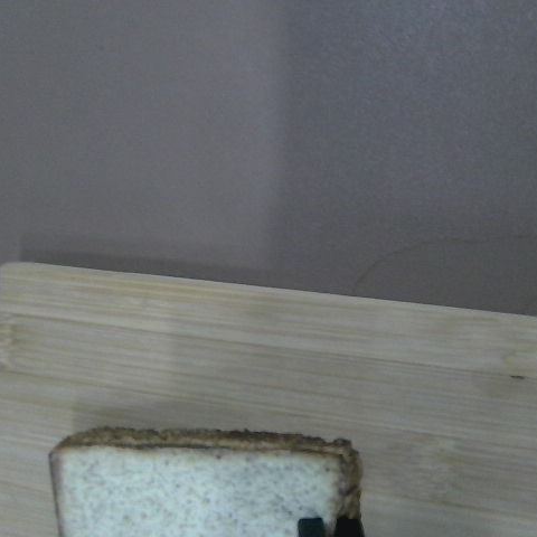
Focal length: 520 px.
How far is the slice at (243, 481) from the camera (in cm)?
17.1
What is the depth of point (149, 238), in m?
0.210
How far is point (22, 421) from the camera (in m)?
0.202
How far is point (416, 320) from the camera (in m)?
0.175
